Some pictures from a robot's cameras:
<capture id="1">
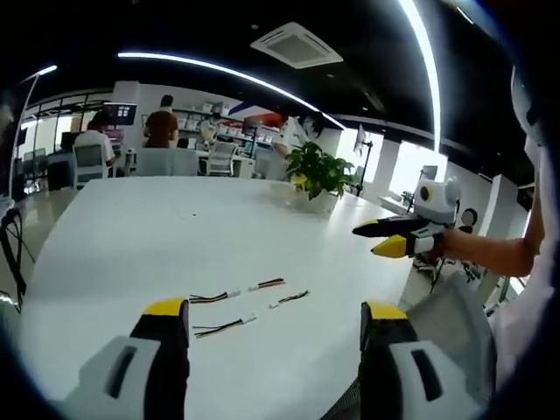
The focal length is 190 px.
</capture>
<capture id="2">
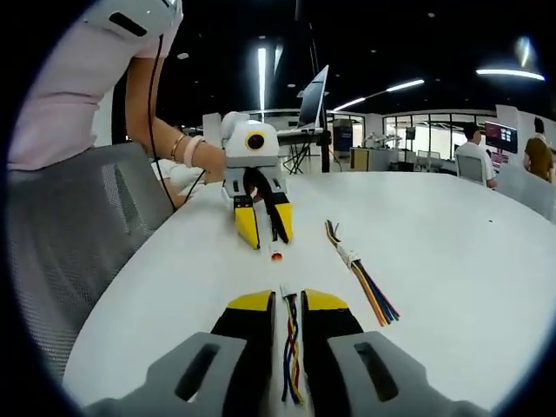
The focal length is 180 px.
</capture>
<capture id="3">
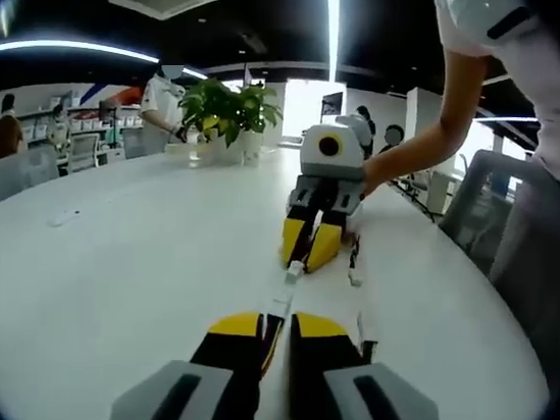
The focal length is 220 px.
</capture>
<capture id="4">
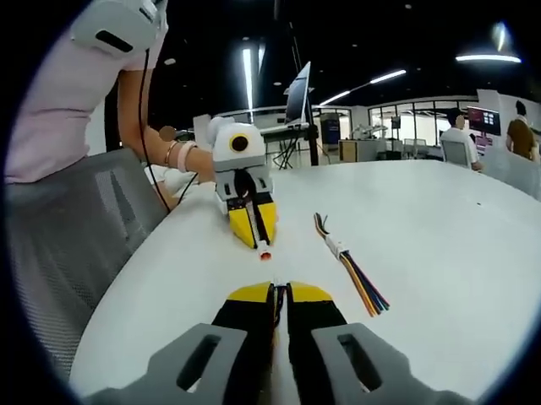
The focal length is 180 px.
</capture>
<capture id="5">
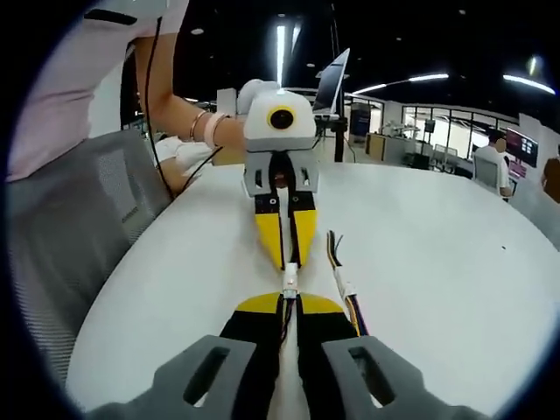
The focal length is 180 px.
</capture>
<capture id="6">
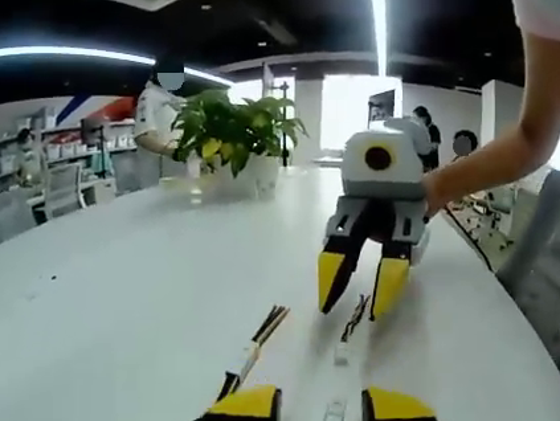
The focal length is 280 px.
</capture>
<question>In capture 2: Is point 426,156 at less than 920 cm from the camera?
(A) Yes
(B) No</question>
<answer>A</answer>
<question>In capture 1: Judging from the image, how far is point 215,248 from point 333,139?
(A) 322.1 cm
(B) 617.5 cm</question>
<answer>B</answer>
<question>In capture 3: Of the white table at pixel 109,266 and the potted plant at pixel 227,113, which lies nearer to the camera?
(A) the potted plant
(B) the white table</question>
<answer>B</answer>
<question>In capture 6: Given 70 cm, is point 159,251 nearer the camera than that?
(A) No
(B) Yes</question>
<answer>B</answer>
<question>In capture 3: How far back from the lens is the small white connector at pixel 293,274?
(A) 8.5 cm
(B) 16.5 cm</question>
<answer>B</answer>
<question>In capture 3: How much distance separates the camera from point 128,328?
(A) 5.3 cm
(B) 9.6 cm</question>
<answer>B</answer>
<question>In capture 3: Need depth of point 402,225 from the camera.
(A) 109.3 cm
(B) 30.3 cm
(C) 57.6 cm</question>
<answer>B</answer>
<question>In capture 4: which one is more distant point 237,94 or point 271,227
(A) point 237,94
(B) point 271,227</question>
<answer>A</answer>
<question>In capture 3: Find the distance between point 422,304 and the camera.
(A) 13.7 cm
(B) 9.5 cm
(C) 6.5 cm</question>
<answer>A</answer>
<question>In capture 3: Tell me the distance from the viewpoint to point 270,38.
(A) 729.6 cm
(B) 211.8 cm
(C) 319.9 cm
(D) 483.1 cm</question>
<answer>C</answer>
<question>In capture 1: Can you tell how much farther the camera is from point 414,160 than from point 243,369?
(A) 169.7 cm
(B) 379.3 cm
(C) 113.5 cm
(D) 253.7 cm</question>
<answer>B</answer>
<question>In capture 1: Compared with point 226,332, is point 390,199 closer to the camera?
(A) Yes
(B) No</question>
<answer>B</answer>
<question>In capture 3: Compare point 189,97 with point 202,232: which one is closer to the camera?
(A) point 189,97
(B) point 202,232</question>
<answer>B</answer>
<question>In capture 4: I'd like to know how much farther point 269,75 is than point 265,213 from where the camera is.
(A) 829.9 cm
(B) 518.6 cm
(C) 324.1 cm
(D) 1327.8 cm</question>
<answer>C</answer>
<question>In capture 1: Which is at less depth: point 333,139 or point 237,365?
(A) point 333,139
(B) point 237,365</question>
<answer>B</answer>
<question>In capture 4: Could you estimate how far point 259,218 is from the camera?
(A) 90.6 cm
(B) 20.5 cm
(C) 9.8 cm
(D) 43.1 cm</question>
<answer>B</answer>
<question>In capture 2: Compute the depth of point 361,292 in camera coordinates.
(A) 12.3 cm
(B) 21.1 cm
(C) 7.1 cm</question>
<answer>A</answer>
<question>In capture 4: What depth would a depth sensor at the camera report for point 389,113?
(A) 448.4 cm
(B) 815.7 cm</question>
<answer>A</answer>
